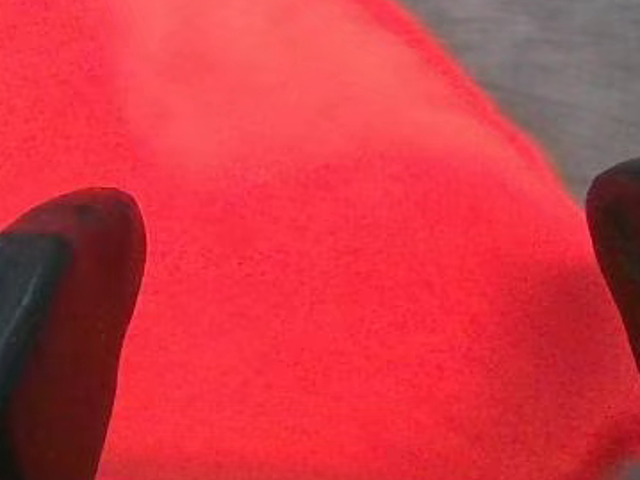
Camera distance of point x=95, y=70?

198 mm

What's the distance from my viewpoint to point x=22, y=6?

229 mm

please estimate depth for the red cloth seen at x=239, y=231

146 mm

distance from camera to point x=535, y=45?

211 mm

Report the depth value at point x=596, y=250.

107 mm

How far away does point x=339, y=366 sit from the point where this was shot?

133 mm

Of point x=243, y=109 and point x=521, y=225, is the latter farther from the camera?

No

